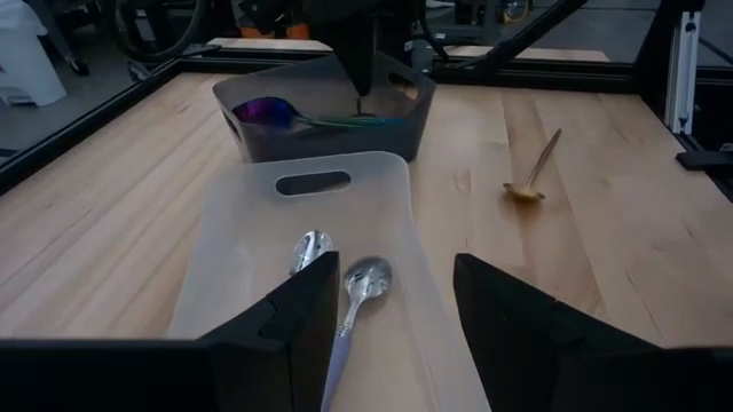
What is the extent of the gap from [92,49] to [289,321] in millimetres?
4401

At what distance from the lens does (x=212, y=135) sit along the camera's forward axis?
1.501 feet

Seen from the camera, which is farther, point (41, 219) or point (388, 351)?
point (41, 219)

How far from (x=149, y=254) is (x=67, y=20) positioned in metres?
4.194

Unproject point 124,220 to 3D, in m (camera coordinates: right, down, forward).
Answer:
(-0.228, 0.010, 0.343)

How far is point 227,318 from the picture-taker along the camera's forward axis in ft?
0.856

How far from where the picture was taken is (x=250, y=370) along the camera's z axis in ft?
0.143

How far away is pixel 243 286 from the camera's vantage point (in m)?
0.281

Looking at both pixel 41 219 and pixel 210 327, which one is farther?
pixel 41 219

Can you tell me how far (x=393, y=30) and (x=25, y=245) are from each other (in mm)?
489

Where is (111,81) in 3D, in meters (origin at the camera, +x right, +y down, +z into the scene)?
(-1.986, -0.985, 2.830)

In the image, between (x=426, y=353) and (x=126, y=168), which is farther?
(x=126, y=168)

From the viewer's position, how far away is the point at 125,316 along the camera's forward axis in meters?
0.264

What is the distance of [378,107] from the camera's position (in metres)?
0.466

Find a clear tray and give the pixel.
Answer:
[247,252]

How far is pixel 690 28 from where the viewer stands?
46.5cm

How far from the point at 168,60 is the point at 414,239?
0.553m

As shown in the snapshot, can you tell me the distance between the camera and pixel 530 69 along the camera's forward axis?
0.557 m

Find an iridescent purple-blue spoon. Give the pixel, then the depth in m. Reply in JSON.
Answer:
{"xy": [272, 111], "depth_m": 0.391}

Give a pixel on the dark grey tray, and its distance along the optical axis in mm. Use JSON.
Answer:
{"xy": [321, 140], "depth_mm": 334}
